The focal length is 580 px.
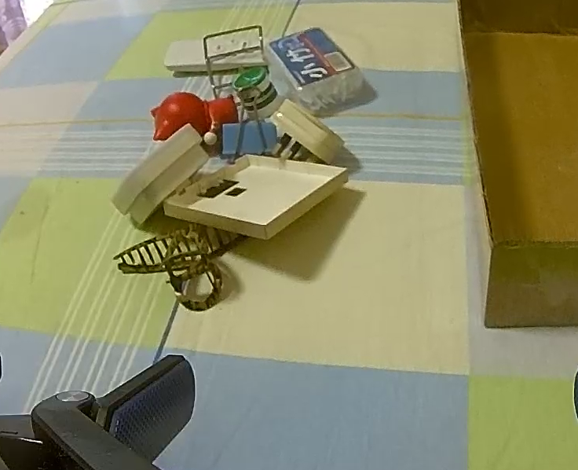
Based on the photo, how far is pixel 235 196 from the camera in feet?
1.25

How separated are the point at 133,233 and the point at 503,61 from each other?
0.34 m

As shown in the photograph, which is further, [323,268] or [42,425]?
[323,268]

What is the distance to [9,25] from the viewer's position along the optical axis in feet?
6.18

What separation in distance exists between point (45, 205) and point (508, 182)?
349mm

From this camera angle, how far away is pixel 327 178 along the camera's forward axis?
384 millimetres

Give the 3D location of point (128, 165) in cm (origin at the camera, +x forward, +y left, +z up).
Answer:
(45.9, 13.0, 5.4)

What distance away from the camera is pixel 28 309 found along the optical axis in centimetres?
36.8

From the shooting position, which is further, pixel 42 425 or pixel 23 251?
pixel 23 251

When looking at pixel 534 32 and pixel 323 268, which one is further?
pixel 534 32

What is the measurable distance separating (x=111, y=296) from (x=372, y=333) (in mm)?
168

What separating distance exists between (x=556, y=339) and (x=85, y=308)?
282mm

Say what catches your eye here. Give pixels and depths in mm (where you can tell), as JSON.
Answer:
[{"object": "flat white box", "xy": [261, 196], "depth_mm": 372}, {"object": "patterned hair clip", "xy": [174, 257], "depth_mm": 347}, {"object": "red toy", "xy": [186, 114]}, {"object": "clear plastic case", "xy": [320, 68]}]

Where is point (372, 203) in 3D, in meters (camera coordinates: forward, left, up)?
(0.380, -0.054, 0.020)

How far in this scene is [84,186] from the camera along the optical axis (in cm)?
45.0

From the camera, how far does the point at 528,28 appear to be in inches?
19.36

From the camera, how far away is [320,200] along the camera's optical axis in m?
0.36

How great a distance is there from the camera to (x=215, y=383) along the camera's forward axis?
307 millimetres
